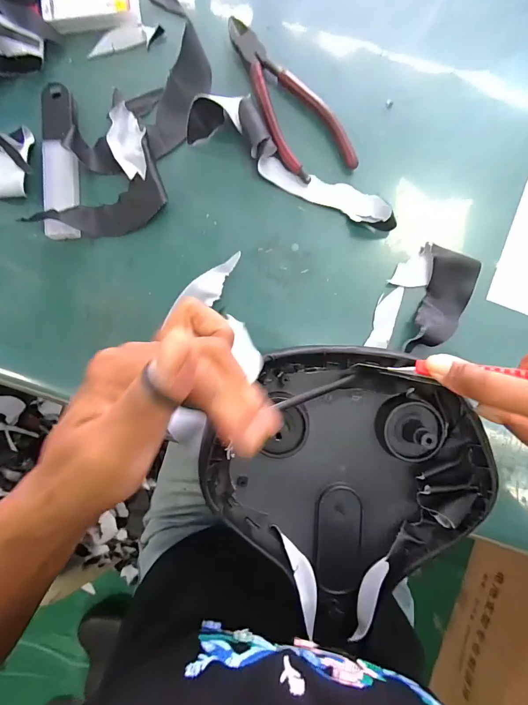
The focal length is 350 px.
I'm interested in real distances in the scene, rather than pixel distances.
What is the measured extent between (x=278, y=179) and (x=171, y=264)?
4.53 inches

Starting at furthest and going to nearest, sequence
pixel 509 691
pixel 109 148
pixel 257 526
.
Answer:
1. pixel 509 691
2. pixel 109 148
3. pixel 257 526

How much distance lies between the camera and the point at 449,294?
28.5 cm

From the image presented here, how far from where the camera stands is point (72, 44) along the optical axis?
31.2 centimetres

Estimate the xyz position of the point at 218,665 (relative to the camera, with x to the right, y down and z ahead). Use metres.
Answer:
(-0.021, 0.146, 0.164)

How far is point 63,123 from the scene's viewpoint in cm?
29.3

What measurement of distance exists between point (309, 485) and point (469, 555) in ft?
3.44

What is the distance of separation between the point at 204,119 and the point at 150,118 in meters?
0.05

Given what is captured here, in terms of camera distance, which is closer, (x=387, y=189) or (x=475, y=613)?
(x=387, y=189)

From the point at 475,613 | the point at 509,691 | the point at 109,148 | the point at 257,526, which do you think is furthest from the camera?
the point at 475,613

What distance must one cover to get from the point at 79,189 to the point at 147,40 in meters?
0.15

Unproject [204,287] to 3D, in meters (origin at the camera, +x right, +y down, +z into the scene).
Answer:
(-0.048, -0.052, 0.279)

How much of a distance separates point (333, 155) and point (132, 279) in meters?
0.20

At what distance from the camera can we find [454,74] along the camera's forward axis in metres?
0.30

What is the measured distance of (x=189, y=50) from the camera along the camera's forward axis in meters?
0.30

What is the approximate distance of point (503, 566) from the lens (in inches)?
33.34

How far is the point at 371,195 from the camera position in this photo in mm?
295

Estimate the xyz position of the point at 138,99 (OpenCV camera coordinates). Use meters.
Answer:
(-0.109, -0.219, 0.302)

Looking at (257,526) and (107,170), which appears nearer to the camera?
(257,526)

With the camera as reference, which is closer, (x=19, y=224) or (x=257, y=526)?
(x=257, y=526)

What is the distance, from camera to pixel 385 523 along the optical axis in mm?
241

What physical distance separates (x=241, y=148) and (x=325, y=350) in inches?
7.62

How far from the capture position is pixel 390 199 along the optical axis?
0.963ft
